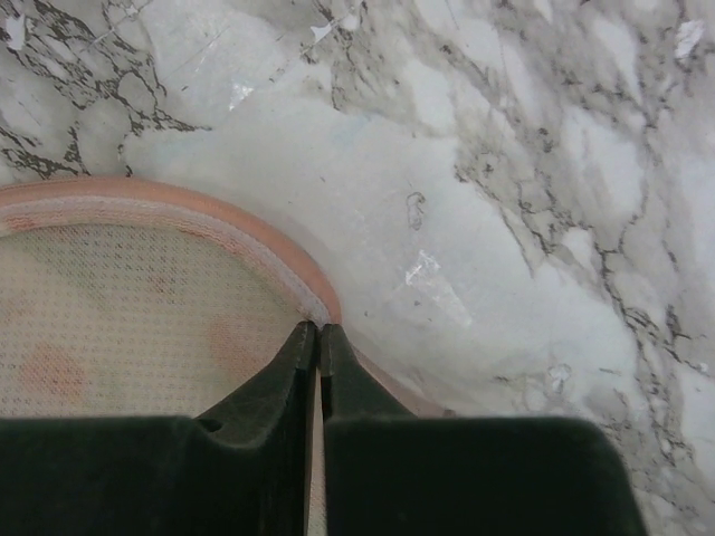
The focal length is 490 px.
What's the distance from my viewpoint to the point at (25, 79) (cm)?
13.5

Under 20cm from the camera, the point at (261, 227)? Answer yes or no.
Yes

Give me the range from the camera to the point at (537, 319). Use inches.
6.9

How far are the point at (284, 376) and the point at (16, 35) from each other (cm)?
12.5

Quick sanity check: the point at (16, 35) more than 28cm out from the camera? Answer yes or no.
No

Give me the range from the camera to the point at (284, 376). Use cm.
9.6

